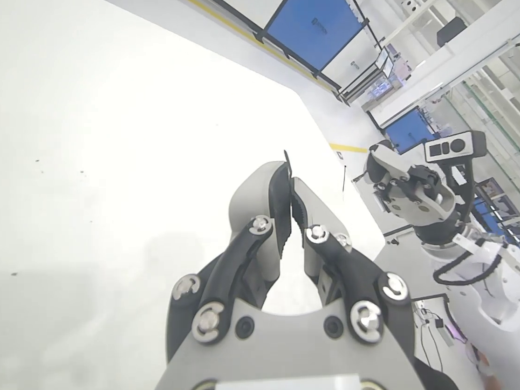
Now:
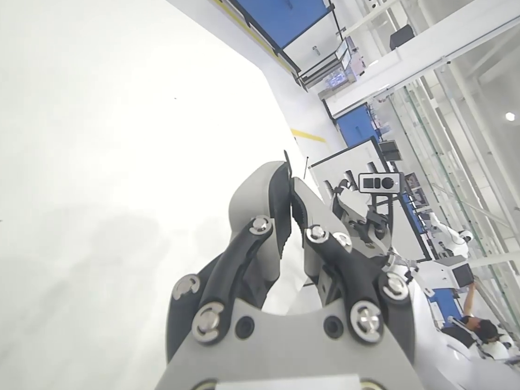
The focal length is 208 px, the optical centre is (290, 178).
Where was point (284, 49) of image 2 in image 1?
[322, 71]
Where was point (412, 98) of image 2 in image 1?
[475, 93]
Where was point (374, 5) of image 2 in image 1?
[414, 8]
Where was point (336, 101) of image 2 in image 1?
[382, 111]
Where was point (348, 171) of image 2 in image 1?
hidden
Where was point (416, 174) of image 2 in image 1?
[497, 180]
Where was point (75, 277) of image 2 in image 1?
[133, 270]
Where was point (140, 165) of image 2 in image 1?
[186, 182]
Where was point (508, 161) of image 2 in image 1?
out of view
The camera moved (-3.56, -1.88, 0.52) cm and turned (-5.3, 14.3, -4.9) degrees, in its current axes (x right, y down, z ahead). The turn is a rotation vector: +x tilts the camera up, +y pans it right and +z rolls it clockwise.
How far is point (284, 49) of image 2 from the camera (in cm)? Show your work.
Match in image 1: (322, 71)
Lens distortion: small
Without the rotation = (322, 71) rotated by (5.3, -14.3, 4.9) degrees = (280, 48)
Shift in x = 280 - 284 = -4 px, too small to triangulate
Depth by eye ≈ 302.4 cm
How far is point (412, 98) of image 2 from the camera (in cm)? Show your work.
Match in image 1: (475, 93)
Lens distortion: small
Without the rotation = (475, 93) rotated by (5.3, -14.3, 4.9) degrees = (408, 98)
Shift in x = 408 - 412 = -4 px, too small to triangulate
Depth by eye ≈ 500.6 cm
